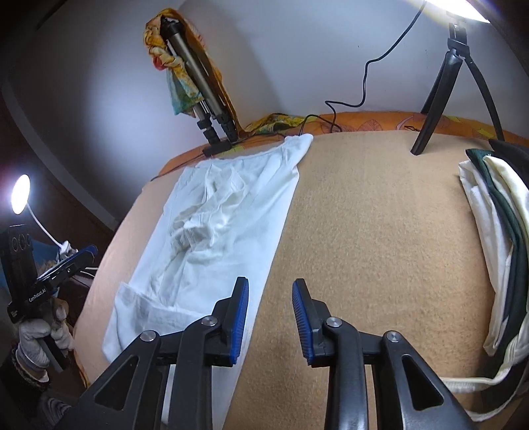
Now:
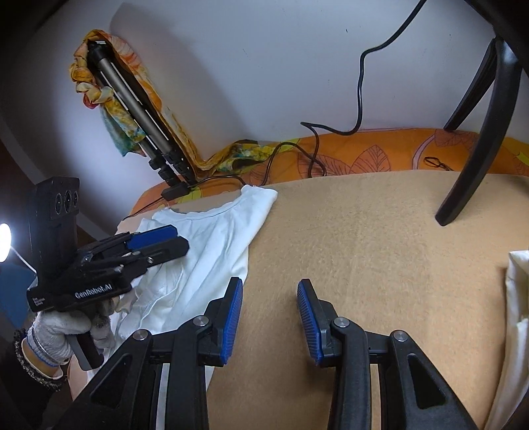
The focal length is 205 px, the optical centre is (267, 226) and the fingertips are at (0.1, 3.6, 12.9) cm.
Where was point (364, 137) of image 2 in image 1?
[365, 114]
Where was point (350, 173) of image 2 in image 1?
[358, 131]
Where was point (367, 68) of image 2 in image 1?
[369, 70]
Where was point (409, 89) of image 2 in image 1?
[396, 85]
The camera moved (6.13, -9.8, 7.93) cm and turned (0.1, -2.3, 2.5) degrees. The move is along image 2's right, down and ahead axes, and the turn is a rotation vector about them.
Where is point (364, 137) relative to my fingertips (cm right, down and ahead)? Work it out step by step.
In image 1: (365, 114)
Lens distortion: too large to triangulate
Depth ≈ 20.5 cm
Right of the camera ≈ 11.5 cm
Down from the camera ≈ -10.5 cm
Offset = (right, down, depth) - fingertips = (11.5, -10.5, 20.5) - (0.1, 3.6, 12.9) = (11.4, -14.1, 7.6) cm
Between the fingers? no
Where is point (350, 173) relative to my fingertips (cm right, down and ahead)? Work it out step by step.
In image 1: (358, 131)
Lens distortion: too large to triangulate
Depth ≈ 18.2 cm
Right of the camera ≈ 8.1 cm
Down from the camera ≈ -5.1 cm
Offset = (right, down, depth) - fingertips = (8.1, -5.1, 18.2) - (0.1, 3.6, 12.9) = (8.0, -8.7, 5.3) cm
Between the fingers? no
